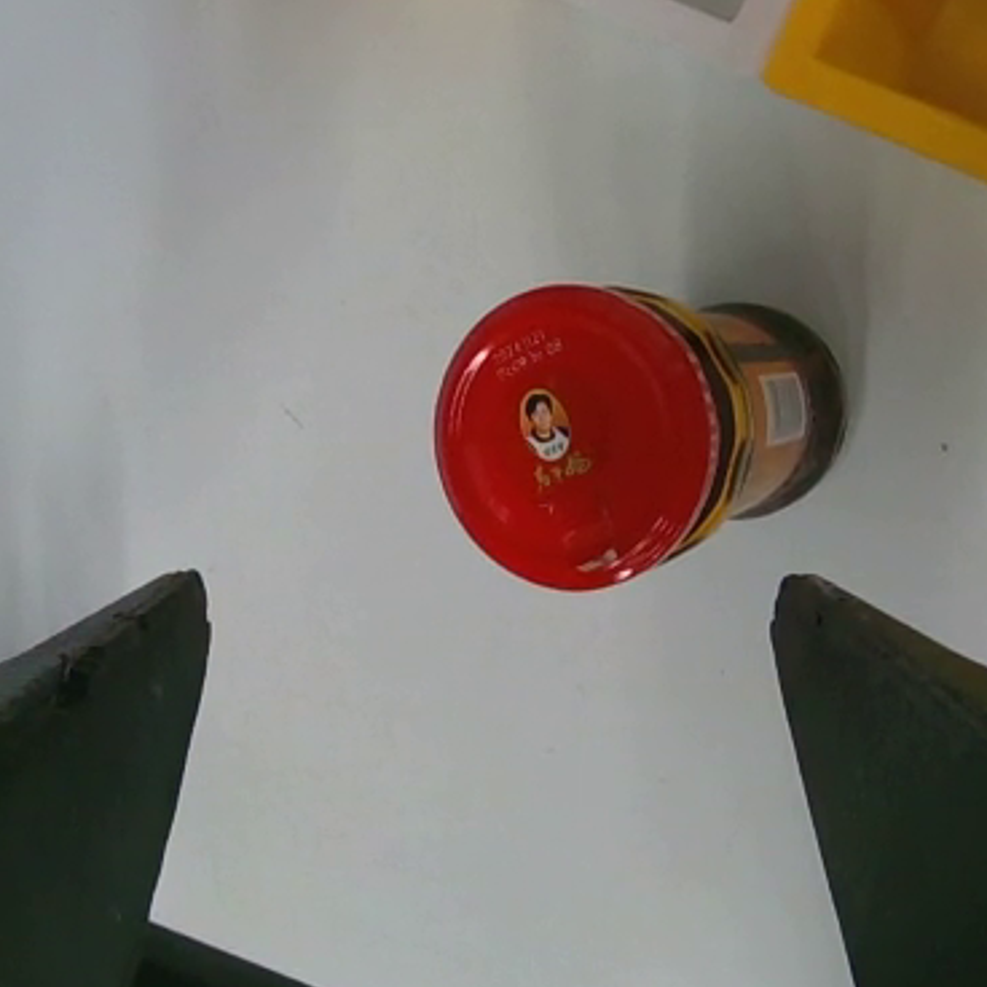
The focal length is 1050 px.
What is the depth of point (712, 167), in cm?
33.7
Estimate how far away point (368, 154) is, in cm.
40.7
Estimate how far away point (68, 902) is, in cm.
10.2
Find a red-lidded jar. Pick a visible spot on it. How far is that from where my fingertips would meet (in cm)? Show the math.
Where the fingertips would meet: at (489, 590), depth ≈ 14.9 cm
Red-lidded jar: at (612, 422), depth ≈ 21.6 cm
Forward = object depth - fingertip depth = 21.6 - 14.9 = 6.7 cm
Right of the fingertips ≈ 2.5 cm
Down from the fingertips ≈ -2.7 cm
Straight-line distance = √(forward² + right² + down²) = √(6.7² + 2.5² + (-2.7)²) = 7.6 cm
